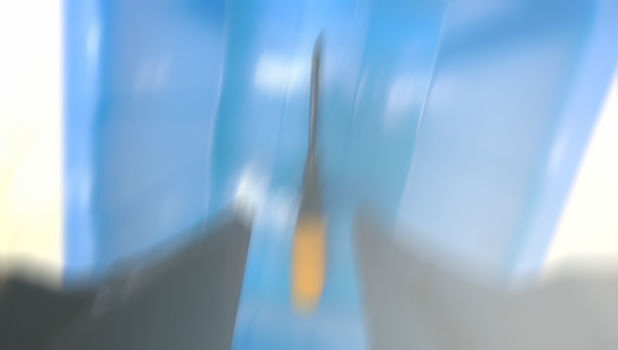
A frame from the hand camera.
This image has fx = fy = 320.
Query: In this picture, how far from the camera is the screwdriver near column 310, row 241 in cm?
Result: 18.7 cm
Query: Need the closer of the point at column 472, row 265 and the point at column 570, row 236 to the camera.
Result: The point at column 472, row 265
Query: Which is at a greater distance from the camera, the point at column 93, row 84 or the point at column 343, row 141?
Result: The point at column 343, row 141
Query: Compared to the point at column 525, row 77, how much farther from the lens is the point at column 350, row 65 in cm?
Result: 6.9 cm
